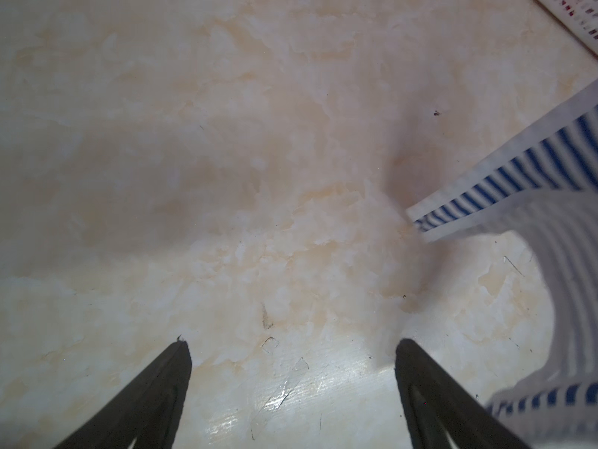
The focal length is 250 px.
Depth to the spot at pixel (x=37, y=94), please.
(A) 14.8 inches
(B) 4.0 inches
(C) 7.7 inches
C
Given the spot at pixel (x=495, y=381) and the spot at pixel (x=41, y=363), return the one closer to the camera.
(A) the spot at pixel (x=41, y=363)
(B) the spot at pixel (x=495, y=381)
A
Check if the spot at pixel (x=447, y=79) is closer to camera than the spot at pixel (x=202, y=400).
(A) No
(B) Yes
A
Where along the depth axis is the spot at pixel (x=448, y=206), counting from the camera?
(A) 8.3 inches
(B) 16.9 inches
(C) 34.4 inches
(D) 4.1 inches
A
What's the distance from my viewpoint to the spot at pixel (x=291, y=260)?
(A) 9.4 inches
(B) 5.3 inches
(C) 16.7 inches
A
